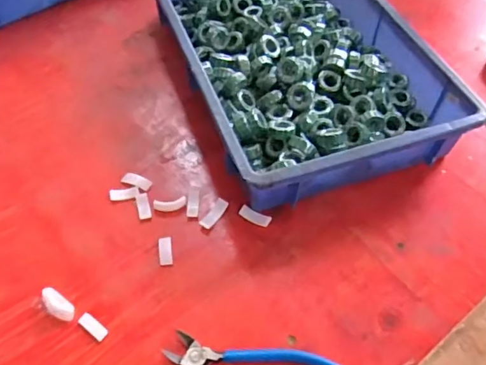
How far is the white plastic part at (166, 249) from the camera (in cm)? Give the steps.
Opposite edges: (164, 237), (166, 266)
Real span ≈ 3.0 cm
Span in the image = √((166 − 164)² + (266 − 237)²) = 29 px
Focal length ≈ 490 px
Distance from the camera = focal length × real span / span in the image = 490 × 3.0 / 29 = 50.7 cm
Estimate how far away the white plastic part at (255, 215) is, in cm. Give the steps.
Opposite edges: (239, 209), (269, 223)
Real span ≈ 3.6 cm
Span in the image = √((269 − 239)² + (223 − 209)²) = 33 px
Distance from the camera = focal length × real span / span in the image = 490 × 3.6 / 33 = 53.5 cm
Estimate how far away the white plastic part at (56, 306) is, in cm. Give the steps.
Opposite edges: (41, 291), (73, 318)
Real span ≈ 3.8 cm
Span in the image = √((73 − 41)² + (318 − 291)²) = 42 px
Distance from the camera = focal length × real span / span in the image = 490 × 3.8 / 42 = 44.3 cm
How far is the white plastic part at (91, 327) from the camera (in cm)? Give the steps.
Opposite edges: (80, 316), (104, 338)
Real span ≈ 3.0 cm
Span in the image = √((104 − 80)² + (338 − 316)²) = 33 px
Distance from the camera = focal length × real span / span in the image = 490 × 3.0 / 33 = 44.5 cm
